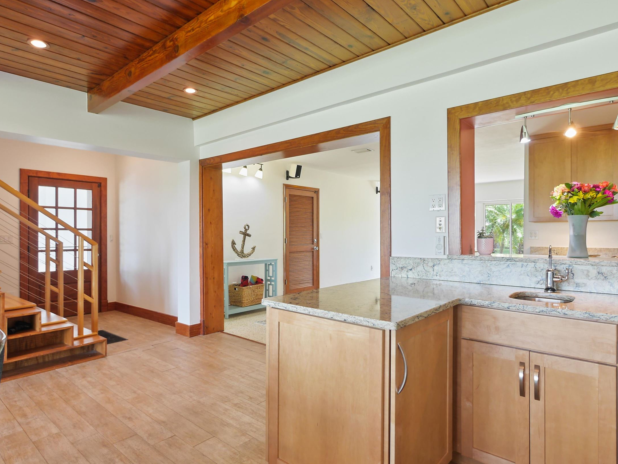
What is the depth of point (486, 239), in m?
2.305
